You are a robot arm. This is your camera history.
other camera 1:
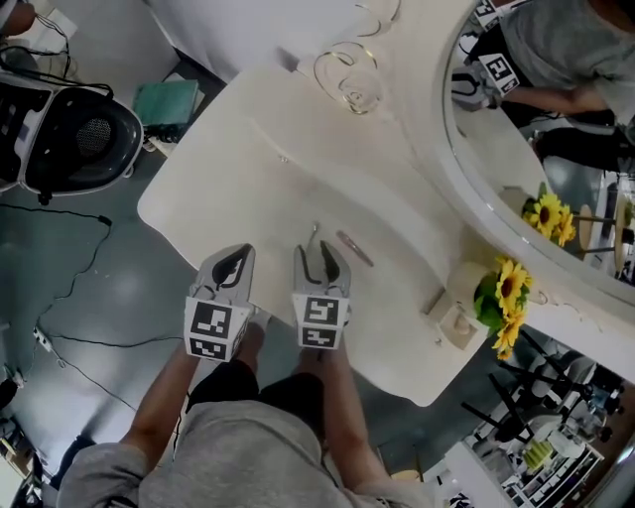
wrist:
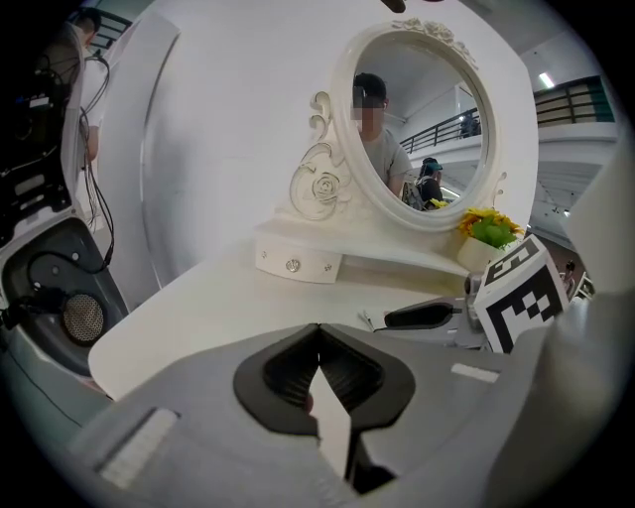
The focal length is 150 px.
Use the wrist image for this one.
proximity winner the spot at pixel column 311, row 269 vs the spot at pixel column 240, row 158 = spot at pixel column 311, row 269
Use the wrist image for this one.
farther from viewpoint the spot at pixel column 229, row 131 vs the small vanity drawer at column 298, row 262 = spot at pixel column 229, row 131
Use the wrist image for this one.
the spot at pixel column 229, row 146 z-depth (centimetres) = 37.5
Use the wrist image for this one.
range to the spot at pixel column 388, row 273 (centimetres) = 38.5
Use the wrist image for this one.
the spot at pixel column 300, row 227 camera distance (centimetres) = 33.6
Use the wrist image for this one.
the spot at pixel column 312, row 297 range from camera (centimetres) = 25.8
